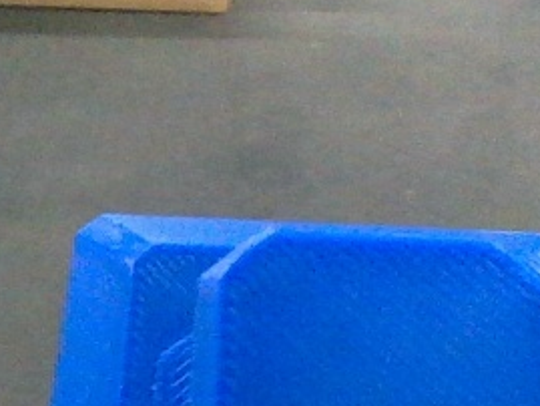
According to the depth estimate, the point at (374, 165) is 74.9 centimeters from the camera.
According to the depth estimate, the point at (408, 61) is 103.0 centimeters from the camera.
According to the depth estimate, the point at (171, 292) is 6.7 centimeters from the camera.
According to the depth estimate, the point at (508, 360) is 6.6 centimeters from the camera.
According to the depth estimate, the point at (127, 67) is 95.5 centimeters from the camera.
